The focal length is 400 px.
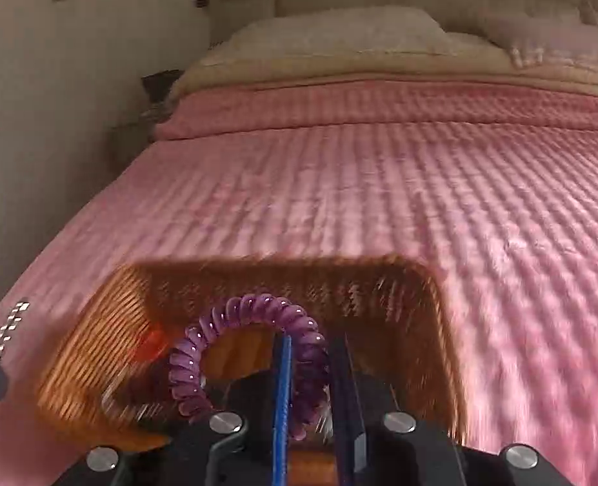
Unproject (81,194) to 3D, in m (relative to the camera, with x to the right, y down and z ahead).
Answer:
(-0.897, -0.203, 1.465)

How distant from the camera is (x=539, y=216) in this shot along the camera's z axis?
1.500 feet

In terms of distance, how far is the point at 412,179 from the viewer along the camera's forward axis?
574 mm

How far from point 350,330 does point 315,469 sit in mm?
163

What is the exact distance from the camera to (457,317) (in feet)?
1.097

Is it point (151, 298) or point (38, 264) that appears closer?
point (151, 298)

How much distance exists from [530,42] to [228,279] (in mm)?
1100

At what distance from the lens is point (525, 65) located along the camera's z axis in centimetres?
89.4

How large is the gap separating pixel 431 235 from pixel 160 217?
374 mm

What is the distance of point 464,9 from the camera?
1.261 metres

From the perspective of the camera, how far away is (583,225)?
42.8 cm

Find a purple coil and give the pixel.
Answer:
(248, 354)

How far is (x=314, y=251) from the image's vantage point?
44.7cm

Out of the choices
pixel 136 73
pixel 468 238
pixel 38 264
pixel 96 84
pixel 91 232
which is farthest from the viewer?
pixel 136 73

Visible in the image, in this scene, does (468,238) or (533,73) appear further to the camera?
(533,73)

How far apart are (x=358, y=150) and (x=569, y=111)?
2.128 ft

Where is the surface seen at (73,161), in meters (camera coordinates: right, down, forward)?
(-0.911, -0.331, 1.406)

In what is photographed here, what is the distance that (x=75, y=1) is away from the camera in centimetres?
125.8
